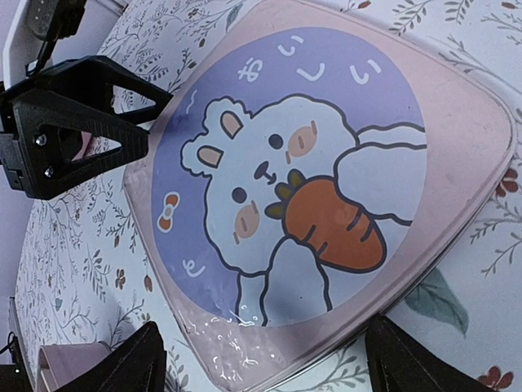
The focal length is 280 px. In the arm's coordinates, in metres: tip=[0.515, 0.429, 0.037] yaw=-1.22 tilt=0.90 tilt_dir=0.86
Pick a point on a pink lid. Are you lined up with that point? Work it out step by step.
Pink lid: pixel (457, 122)
Where the gripper would land if it went straight down: (287, 329)
Offset right in the picture ~ 0.081 m
Offset up in the picture ~ 0.074 m
Picture right, in the arm's axes = (cos(yaw), sin(yaw)) = (cos(-1.22), sin(-1.22)) = (0.344, -0.939)
Picture up, in the arm's axes = (-sin(yaw), cos(yaw)) = (0.939, 0.344)
Move = offset right * picture right + offset up * picture up = 0.081 * (0.344, -0.939) + 0.074 * (0.939, 0.344) = (0.097, -0.051) m
Target = tip + move = (0.515, 0.429) + (0.097, -0.051) = (0.612, 0.378) m
Distance to move = sqrt(0.097**2 + (-0.051)**2) = 0.110 m
Lined up (within 0.02 m)? 0.110 >= 0.02, so no
